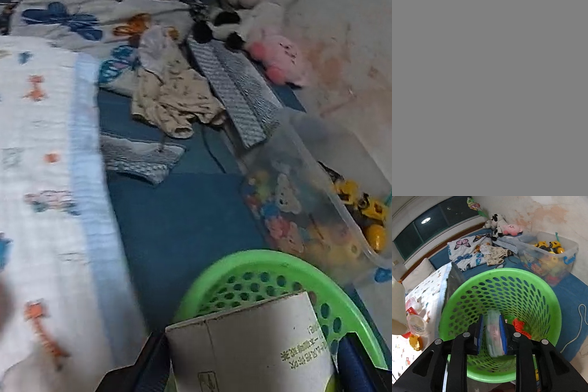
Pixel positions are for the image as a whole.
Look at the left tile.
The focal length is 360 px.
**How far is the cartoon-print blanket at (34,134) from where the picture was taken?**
Around 33.3 cm.

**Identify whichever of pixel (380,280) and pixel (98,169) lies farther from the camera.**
Pixel (380,280).

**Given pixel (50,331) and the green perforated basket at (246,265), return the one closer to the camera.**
Pixel (50,331).

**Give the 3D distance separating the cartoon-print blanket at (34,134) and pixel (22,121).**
Around 2.2 cm.

